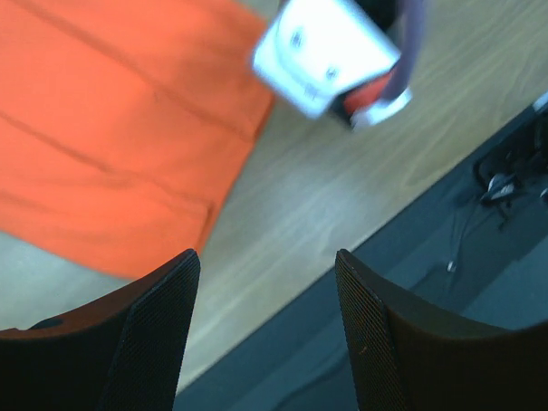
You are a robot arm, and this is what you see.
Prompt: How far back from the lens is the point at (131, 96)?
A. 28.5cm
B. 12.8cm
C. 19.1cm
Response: A

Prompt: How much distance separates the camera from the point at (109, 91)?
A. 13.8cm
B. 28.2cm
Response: B

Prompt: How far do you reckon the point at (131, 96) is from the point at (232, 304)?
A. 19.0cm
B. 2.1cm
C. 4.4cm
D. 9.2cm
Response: A

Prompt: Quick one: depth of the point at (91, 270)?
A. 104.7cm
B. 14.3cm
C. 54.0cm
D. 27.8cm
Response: D

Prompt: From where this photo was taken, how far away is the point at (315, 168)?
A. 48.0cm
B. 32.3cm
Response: B

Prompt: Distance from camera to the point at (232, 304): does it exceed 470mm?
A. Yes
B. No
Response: B

